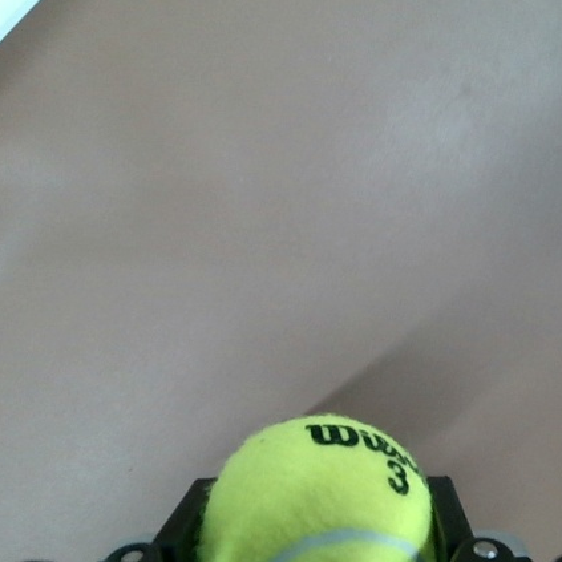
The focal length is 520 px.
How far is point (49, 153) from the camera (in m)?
0.41
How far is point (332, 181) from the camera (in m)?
0.41
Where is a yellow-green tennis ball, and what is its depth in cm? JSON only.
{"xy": [316, 533], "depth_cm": 10.9}
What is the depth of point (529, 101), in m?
0.41
